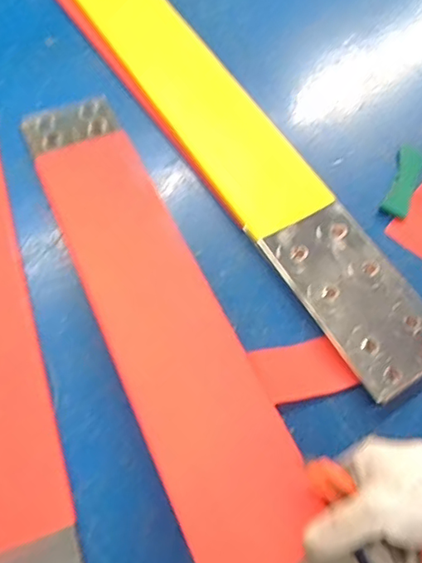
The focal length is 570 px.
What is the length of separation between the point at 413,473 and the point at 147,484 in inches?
8.31

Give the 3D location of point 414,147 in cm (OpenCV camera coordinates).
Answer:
(23.4, -15.5, 63.5)

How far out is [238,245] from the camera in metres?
0.567

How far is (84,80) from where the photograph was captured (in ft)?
2.205

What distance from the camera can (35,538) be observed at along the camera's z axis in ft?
1.419

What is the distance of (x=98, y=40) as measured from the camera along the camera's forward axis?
706 mm

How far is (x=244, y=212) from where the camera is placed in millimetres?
566

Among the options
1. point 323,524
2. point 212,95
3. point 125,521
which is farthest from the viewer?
point 212,95

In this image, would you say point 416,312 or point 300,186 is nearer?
point 416,312

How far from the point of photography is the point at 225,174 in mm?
582

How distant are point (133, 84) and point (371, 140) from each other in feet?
0.929

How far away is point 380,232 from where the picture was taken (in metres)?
0.573

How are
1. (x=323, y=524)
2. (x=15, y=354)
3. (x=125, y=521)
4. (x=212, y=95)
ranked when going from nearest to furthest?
(x=323, y=524)
(x=125, y=521)
(x=15, y=354)
(x=212, y=95)

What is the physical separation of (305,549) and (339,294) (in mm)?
226

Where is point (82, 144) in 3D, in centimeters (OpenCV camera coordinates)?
(-13.5, -14.5, 61.0)

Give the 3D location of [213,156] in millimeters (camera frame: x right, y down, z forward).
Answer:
(3, -131, 594)

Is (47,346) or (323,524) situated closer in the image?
(323,524)

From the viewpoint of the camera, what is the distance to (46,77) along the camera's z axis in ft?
2.209

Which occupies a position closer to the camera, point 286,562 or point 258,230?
point 286,562

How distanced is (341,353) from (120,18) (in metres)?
0.492

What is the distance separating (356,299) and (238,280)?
0.114 meters

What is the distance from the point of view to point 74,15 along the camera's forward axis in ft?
2.404

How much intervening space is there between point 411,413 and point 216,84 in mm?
412
